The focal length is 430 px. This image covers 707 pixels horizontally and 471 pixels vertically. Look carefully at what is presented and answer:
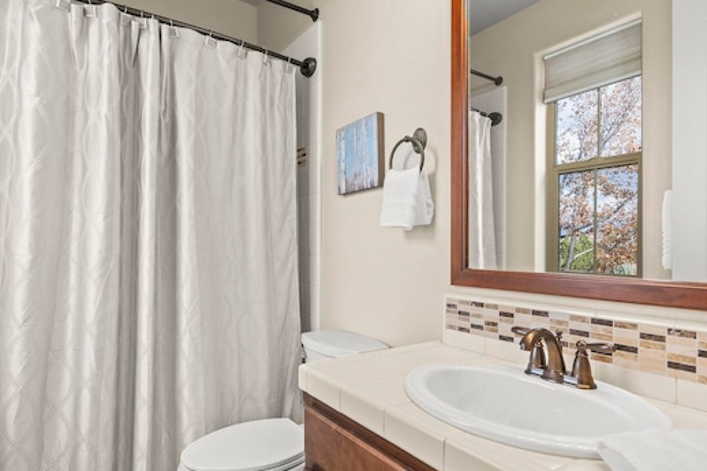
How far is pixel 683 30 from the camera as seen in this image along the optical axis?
89 centimetres

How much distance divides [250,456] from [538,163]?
127 centimetres

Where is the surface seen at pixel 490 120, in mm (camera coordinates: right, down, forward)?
(393, -329, 1268)

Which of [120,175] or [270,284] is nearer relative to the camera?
[120,175]

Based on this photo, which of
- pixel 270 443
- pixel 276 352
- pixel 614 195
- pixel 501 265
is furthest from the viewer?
pixel 276 352

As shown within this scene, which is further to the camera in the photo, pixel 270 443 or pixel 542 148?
pixel 270 443

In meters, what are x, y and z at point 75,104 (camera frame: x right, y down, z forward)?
(-1.02, -0.48, 1.55)

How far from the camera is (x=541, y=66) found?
1154 millimetres

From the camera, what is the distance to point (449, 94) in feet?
4.55

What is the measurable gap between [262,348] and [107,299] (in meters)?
0.69

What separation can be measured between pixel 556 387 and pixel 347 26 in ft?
5.36

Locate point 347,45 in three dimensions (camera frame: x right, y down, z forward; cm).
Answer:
(-3, -82, 189)

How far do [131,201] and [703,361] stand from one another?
1812mm

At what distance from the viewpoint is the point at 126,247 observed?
165 centimetres

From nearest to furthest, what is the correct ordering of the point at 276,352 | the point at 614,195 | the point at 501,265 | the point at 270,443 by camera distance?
1. the point at 614,195
2. the point at 501,265
3. the point at 270,443
4. the point at 276,352

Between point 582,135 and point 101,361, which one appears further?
point 101,361

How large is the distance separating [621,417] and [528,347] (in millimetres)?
204

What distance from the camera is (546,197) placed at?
114 centimetres

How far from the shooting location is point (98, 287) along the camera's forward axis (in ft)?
5.00

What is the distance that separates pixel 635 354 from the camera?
3.02ft

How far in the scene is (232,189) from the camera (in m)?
1.90

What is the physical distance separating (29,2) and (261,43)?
55.0 inches

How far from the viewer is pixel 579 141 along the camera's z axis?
107 cm
